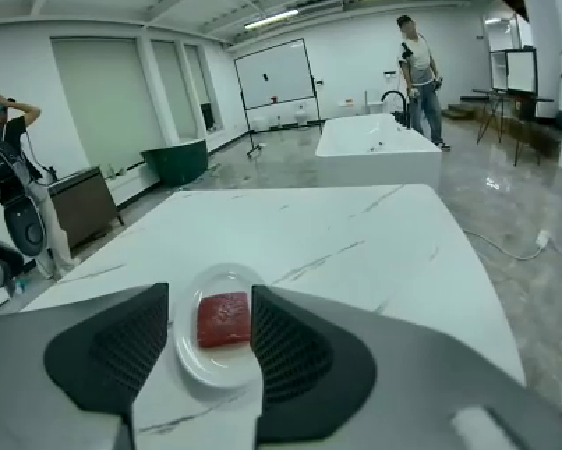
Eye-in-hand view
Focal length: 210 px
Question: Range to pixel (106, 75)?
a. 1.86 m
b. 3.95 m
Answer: a.

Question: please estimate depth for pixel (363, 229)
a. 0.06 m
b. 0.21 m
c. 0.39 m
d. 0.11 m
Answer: c.

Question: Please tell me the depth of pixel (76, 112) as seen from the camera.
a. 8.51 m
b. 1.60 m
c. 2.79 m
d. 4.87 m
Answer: b.

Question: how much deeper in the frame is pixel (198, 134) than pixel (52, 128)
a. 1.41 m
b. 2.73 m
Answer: b.

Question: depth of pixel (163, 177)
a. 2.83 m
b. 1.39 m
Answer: a.

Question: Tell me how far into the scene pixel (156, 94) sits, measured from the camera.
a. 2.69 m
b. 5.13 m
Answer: a.

